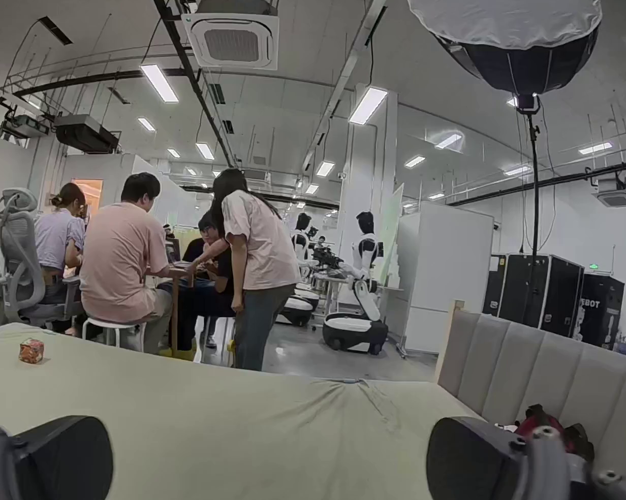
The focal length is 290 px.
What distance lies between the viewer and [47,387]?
50.6cm

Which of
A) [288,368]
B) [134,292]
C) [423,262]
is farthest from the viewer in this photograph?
[423,262]

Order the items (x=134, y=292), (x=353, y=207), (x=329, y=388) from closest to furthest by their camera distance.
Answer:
(x=329, y=388), (x=134, y=292), (x=353, y=207)

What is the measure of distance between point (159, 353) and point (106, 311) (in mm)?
778

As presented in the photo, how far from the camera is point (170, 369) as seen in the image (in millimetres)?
868

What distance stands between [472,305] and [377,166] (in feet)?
10.57

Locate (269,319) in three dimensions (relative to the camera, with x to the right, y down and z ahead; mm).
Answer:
(-226, 367, 1482)

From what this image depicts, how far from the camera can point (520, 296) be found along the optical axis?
11.189 ft

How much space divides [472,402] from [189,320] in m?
1.94

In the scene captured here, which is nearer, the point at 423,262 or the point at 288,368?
the point at 288,368

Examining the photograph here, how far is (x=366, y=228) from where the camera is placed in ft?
10.50

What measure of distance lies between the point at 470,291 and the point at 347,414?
2870 millimetres

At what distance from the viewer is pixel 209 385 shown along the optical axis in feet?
2.70

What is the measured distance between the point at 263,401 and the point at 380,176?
508.0cm

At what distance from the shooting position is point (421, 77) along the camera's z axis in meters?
4.27

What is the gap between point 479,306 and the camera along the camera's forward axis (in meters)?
3.06

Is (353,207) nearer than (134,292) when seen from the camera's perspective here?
No

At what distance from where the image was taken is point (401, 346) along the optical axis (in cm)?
312.8

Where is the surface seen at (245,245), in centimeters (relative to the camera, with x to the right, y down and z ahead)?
(-33.6, -2.3, 141.3)

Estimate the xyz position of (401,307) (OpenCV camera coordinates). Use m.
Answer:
(1.073, 0.668, 3.353)

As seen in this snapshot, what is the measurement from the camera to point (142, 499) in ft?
1.01

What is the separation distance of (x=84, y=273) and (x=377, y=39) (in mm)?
4677

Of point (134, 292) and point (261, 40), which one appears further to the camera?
point (261, 40)
